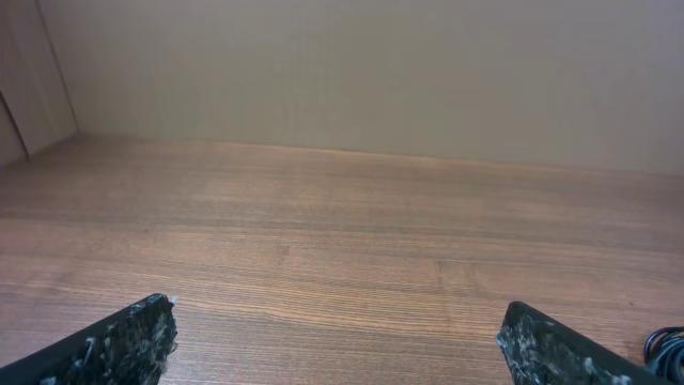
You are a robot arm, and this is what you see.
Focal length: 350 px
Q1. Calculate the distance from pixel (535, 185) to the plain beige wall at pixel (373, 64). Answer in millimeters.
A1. 321 mm

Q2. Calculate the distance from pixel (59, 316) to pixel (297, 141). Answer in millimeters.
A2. 422 mm

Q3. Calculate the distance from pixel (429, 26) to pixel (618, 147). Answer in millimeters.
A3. 387 mm

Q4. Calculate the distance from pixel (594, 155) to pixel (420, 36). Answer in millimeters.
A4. 370 mm

